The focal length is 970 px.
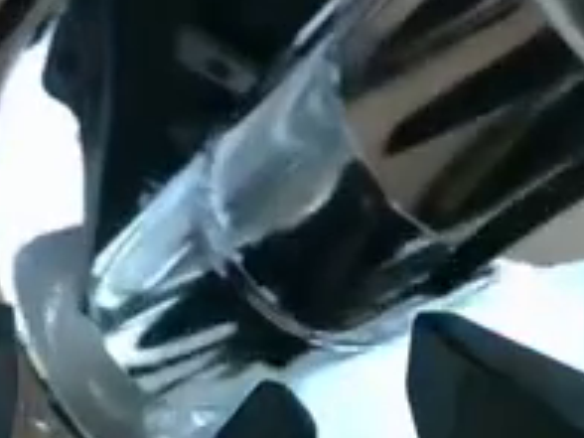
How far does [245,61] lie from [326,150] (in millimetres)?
43

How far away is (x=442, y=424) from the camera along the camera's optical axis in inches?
4.01

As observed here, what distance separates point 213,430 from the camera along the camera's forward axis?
125mm

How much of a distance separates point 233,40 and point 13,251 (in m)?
0.048

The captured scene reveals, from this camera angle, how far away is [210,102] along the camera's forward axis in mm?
141

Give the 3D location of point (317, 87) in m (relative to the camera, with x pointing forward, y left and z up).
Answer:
(0.109, -0.002, 0.014)

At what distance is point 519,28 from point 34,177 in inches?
2.75

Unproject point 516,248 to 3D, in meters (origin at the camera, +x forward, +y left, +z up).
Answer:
(0.104, -0.022, -0.003)

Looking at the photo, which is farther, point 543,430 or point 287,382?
point 287,382

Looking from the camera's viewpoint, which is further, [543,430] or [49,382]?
[49,382]

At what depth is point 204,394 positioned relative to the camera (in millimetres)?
126

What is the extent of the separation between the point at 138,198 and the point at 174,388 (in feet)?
0.086

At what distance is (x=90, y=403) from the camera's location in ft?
0.397

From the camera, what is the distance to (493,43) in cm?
8.8

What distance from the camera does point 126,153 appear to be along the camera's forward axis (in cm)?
13.3

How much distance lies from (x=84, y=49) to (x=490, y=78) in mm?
67

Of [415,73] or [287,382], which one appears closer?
[415,73]

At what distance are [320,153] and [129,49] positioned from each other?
0.044 meters

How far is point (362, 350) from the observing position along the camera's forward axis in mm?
133

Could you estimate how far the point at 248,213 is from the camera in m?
0.119

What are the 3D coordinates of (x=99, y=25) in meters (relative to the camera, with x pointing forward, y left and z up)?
(0.138, 0.028, 0.028)
